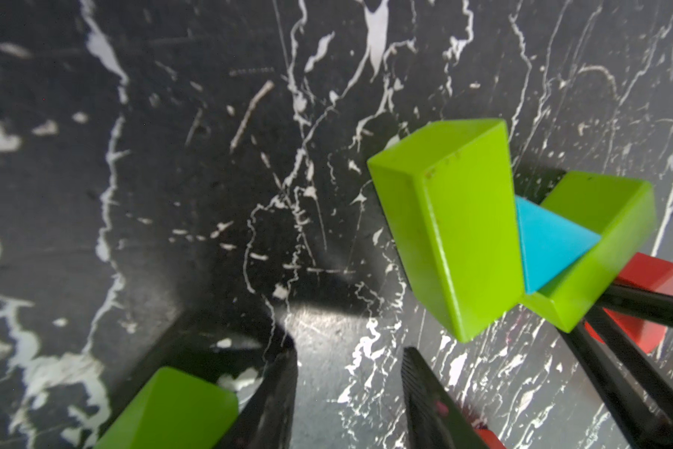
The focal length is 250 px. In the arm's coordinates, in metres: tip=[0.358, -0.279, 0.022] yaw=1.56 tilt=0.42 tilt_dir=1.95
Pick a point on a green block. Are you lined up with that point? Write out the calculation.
Green block: pixel (607, 203)
Where the gripper would land: (346, 350)
Gap right in the image ≈ 0.099 m
Gap up in the image ≈ 0.053 m
Image right, in the arm's axes = (cos(yaw), sin(yaw)) = (cos(1.56), sin(1.56)) = (0.011, 1.000)
Image up, in the arm's axes = (-sin(yaw), cos(yaw)) = (-1.000, 0.011)
Move = gap right * image right + gap up * image up = 0.099 * (0.011, 1.000) + 0.053 * (-1.000, 0.011) = (-0.052, 0.100) m
Goal = tip + move = (0.358, -0.279) + (-0.052, 0.100) = (0.306, -0.179) m
Length of the move = sqrt((-0.052)^2 + 0.100^2) = 0.113 m
Lined up (within 0.02 m)? 0.113 >= 0.02, so no
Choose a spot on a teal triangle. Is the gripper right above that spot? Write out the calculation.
Teal triangle: pixel (554, 240)
Where the gripper would land: (346, 350)
Gap right in the image ≈ 0.065 m
Gap up in the image ≈ 0.045 m
Image right, in the arm's axes = (cos(yaw), sin(yaw)) = (cos(1.56), sin(1.56)) = (0.011, 1.000)
Image up, in the arm's axes = (-sin(yaw), cos(yaw)) = (-1.000, 0.011)
Move = gap right * image right + gap up * image up = 0.065 * (0.011, 1.000) + 0.045 * (-1.000, 0.011) = (-0.044, 0.065) m
Goal = tip + move = (0.358, -0.279) + (-0.044, 0.065) = (0.314, -0.214) m
Length of the move = sqrt((-0.044)^2 + 0.065^2) = 0.078 m
Lined up (within 0.02 m)? 0.078 >= 0.02, so no
